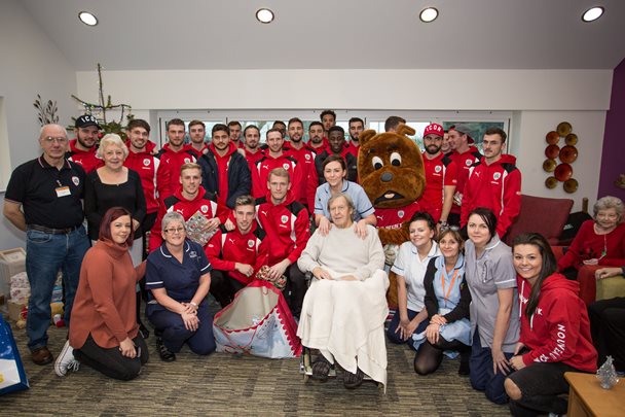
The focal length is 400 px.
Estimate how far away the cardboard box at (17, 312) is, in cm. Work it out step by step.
Edges: (15, 302), (15, 322)
Real span ≈ 17.5 cm
Span in the image = 322 − 302 = 20 px
Distance = focal length × real span / span in the image = 400 × 17.5 / 20 = 350.0 cm
